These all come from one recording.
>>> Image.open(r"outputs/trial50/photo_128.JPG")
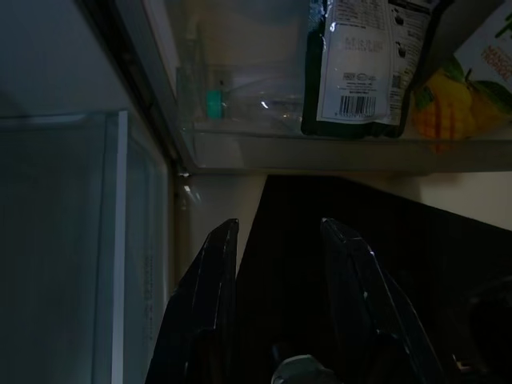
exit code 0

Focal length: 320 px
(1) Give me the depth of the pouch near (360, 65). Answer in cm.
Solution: 27.2
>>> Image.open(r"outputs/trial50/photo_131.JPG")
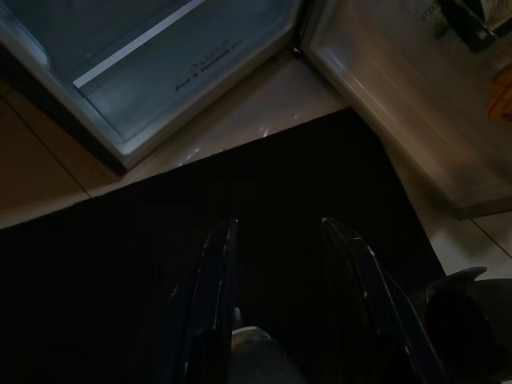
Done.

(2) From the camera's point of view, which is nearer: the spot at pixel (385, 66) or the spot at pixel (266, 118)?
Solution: spot at pixel (385, 66)
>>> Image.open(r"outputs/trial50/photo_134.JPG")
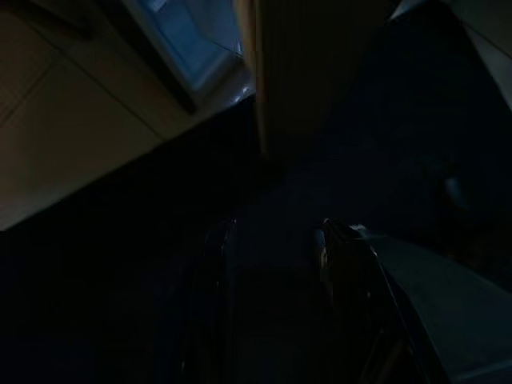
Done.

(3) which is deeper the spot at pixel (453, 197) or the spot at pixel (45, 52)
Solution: spot at pixel (45, 52)
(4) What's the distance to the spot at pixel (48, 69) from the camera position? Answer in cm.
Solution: 76.9
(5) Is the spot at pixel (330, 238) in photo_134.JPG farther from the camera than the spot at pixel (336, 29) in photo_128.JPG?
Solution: No.
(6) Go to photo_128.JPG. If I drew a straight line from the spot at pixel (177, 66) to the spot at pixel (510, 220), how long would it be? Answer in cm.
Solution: 82.9
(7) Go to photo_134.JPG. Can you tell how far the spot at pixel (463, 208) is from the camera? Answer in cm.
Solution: 65.8
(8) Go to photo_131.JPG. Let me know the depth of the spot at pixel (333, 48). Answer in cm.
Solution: 71.0
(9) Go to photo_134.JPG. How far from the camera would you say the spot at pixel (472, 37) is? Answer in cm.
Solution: 68.3
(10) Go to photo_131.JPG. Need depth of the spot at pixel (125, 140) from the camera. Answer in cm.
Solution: 63.3
